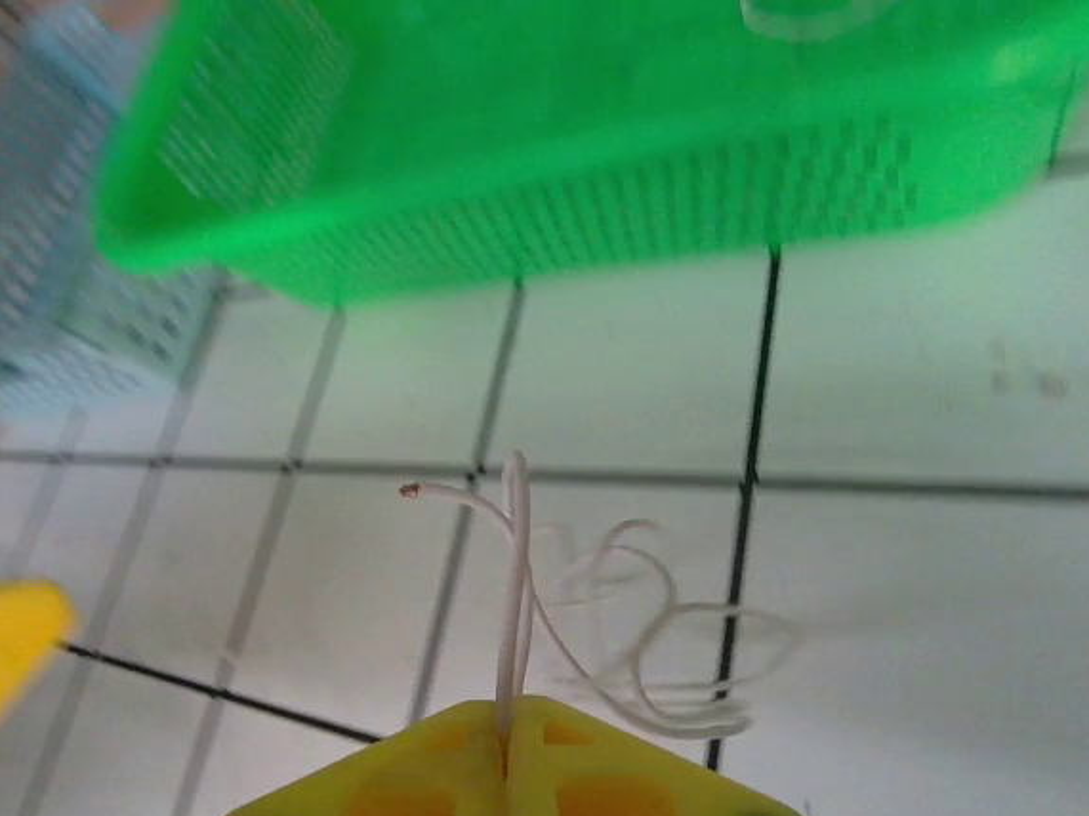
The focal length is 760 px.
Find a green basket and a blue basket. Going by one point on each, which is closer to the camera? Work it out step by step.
Green basket: at (344, 151), depth ≈ 39.4 cm
Blue basket: at (18, 248), depth ≈ 51.6 cm
Compare the depths: 39.4 < 51.6
Answer: green basket
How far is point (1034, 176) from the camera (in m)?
0.208
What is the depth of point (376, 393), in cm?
32.6
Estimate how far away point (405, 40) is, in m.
0.412
